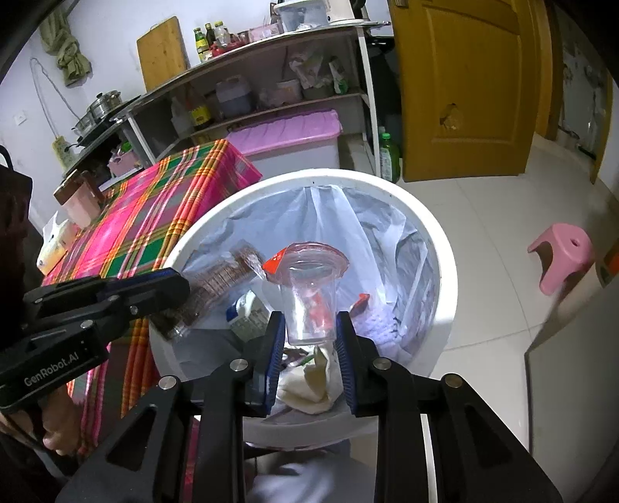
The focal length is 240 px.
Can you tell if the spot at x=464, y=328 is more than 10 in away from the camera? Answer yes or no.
yes
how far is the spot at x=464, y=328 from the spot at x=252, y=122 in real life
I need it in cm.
roughly 126.5 cm
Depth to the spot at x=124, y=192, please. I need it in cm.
Depth: 42.6 cm.
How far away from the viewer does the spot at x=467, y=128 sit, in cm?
About 74.5 cm.
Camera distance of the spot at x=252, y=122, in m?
Around 1.051 m.
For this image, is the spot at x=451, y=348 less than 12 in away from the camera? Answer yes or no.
no
